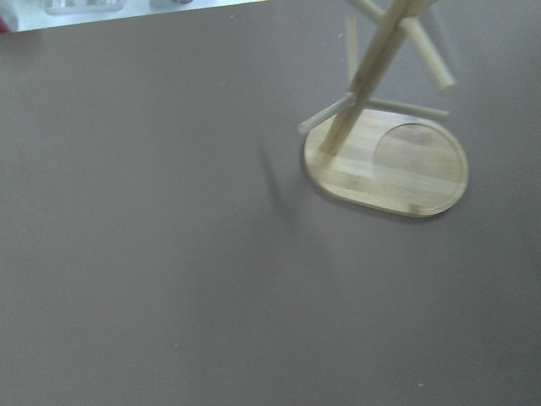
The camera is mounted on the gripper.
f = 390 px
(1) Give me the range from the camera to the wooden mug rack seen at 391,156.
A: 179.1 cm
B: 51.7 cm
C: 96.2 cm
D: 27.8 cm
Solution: B
